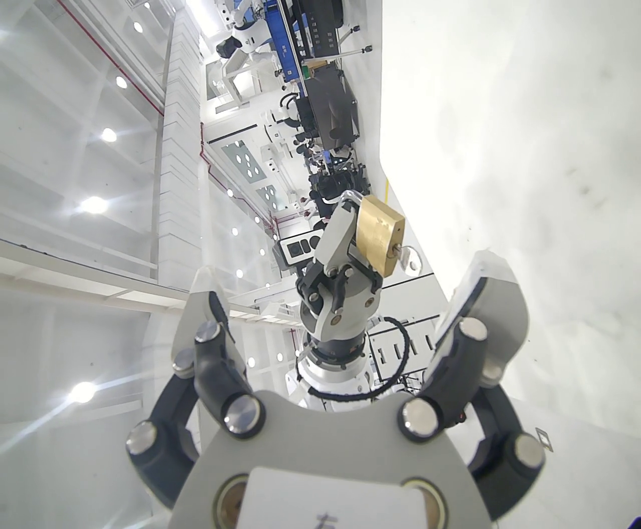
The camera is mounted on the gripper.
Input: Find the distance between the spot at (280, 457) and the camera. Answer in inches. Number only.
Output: 2.0
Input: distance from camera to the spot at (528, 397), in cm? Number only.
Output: 32.2
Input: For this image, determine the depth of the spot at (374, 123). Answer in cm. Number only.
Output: 286.2
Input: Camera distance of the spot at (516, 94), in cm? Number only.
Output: 18.7
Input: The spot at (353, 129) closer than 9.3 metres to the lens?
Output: yes
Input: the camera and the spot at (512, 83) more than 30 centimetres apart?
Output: no
